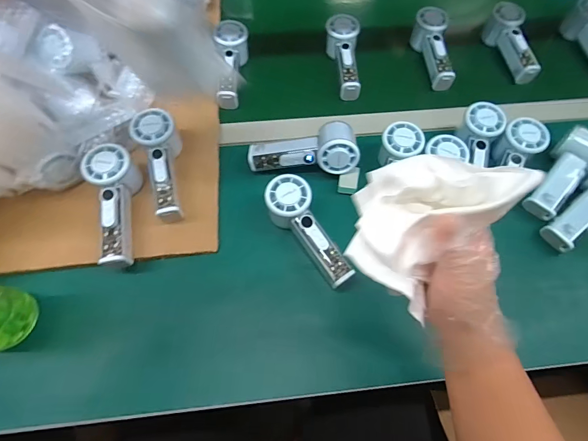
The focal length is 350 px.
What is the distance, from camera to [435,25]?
0.577 m

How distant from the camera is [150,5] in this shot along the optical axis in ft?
2.069

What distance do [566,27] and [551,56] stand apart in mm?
60

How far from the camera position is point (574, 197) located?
1.506 feet

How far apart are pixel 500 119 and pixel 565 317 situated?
27.2 centimetres

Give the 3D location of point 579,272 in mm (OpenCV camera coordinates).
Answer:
(364, 65, 435)

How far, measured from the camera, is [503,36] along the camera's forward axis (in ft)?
1.929

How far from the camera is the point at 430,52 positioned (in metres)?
0.578

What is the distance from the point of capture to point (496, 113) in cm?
47.5

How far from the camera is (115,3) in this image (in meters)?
0.605

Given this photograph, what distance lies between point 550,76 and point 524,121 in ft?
1.085

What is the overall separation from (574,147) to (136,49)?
748 mm

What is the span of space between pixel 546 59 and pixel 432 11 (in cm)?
30.1

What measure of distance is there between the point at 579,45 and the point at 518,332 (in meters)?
0.541

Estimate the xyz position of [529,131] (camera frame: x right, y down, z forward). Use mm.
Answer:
(326, -124, 462)

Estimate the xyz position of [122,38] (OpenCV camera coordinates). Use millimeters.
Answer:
(-311, -335, 639)

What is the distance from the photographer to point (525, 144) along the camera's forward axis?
457mm

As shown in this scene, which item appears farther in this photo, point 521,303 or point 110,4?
point 110,4

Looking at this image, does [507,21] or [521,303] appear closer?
[521,303]

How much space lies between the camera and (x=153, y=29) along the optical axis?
2.132 ft
